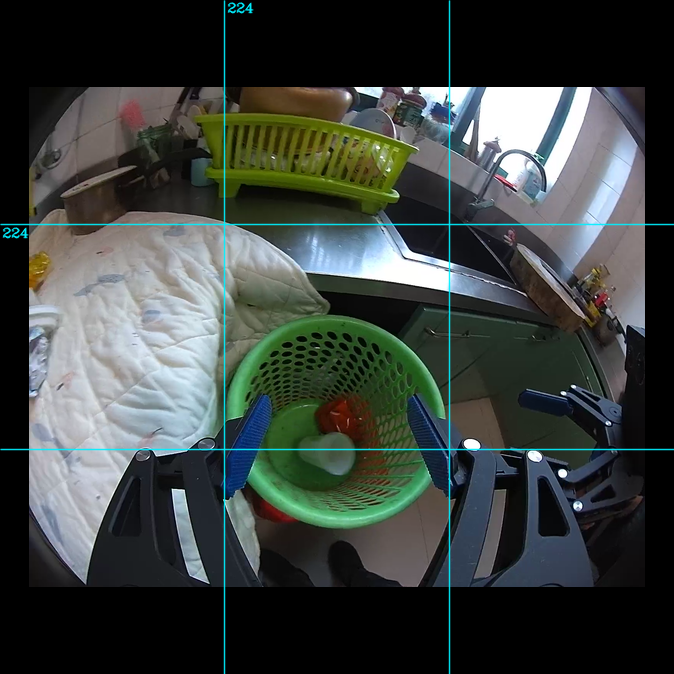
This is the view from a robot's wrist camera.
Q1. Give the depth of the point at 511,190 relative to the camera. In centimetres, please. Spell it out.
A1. sixty-six centimetres

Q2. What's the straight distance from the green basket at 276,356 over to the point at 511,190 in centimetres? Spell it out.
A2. one hundred ten centimetres

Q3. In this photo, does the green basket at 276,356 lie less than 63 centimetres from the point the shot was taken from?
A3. yes

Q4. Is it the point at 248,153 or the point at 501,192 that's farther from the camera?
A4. the point at 501,192

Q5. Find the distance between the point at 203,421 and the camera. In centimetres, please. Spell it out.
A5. seventeen centimetres

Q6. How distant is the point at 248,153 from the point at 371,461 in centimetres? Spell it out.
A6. fifty-nine centimetres

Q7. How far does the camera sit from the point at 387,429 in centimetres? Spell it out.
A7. thirty-eight centimetres

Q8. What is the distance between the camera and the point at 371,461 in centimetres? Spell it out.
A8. thirty-eight centimetres

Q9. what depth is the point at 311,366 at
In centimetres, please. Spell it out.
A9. forty centimetres

